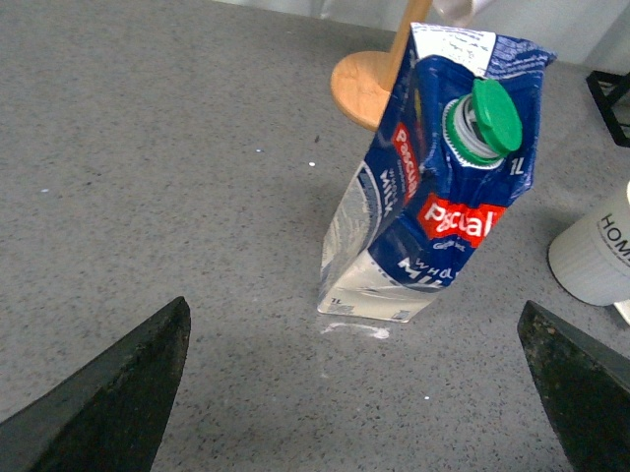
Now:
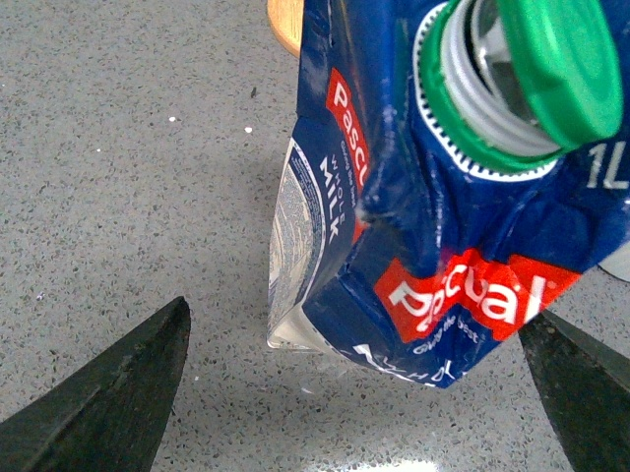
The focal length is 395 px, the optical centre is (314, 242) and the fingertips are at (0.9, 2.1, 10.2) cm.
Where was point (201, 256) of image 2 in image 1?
[274, 244]
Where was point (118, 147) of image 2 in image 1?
[220, 164]
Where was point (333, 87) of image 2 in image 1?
[397, 132]
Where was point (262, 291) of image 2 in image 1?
[316, 274]
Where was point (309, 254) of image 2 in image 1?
[366, 230]
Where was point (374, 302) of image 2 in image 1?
[416, 226]
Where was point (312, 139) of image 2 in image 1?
[377, 160]
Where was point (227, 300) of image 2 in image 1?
[291, 276]
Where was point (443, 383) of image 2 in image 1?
[446, 281]
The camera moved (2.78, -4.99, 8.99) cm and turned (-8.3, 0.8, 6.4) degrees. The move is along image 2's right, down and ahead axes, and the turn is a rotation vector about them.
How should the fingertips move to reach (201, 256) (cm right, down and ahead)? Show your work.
In image 1: (274, 244)
Lens distortion: small
With the camera's turn undone = (274, 244) rotated by (8.3, -0.8, -6.4) degrees = (265, 191)
Shift in y = 191 - 256 = -65 px
Pixels from centre = 191 - 242 = -51 px
Depth = (focal length · move down - pixels from centre · move ahead) / shift = (395 · (-4.99) - (-51) · 8.99) / (-65) = (-1971.05 - (-458.49)) / (-65) = -1512.56 / (-65) = 23.3 cm
Right of the camera = (x - centre x) · depth / focal length = (201 - 314) · 23.3 / 395 = -6.7 cm
Down from the camera = (y - centre y) · depth / focal length = (256 - 242) · 23.3 / 395 = 0.8 cm
From the fingertips = (right, down, depth) - fingertips = (-6.7, 0.8, 23.3) - (0.9, 2.1, 10.2) = (-7.6, -1.3, 13.1) cm
Is that point where the fingertips would close? no
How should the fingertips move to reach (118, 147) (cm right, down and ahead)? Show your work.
In image 1: (220, 164)
Lens distortion: small
With the camera's turn undone = (220, 164) rotated by (8.3, -0.8, -6.4) degrees = (199, 114)
Shift in x = 199 - 118 = 81 px
Pixels from centre = 199 - 314 = -115 px
Depth = (focal length · move right - pixels from centre · move ahead) / shift = (395 · 2.78 - (-115) · 8.99) / 81 = (1098.1 - (-1033.85)) / 81 = 2131.95 / 81 = 26.3 cm
Right of the camera ≈ -13.2 cm
Down from the camera ≈ -6.4 cm
From the fingertips = (right, down, depth) - fingertips = (-13.2, -6.4, 26.3) - (0.9, 2.1, 10.2) = (-14.1, -8.5, 16.1) cm
Is that point where the fingertips would close? no
